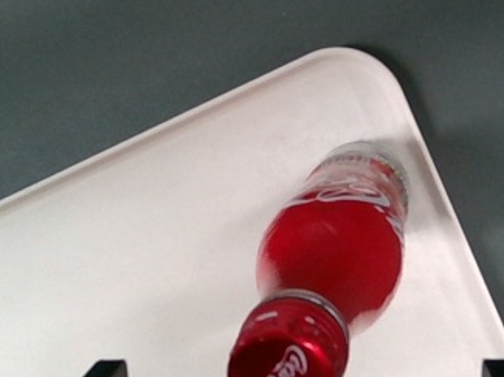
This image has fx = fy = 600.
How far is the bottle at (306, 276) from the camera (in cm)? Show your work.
Actual size ≈ 4.5 cm
Edge pixels: (259, 249), (375, 317)
Size in the image = √((375 − 259)² + (317 − 249)²) = 134 px
Depth = focal length × actual size ÷ size in the image = 600 × 4.5 ÷ 134 = 20.1 cm
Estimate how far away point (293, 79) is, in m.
0.303
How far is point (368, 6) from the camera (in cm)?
29.2
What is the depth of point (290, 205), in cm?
21.3
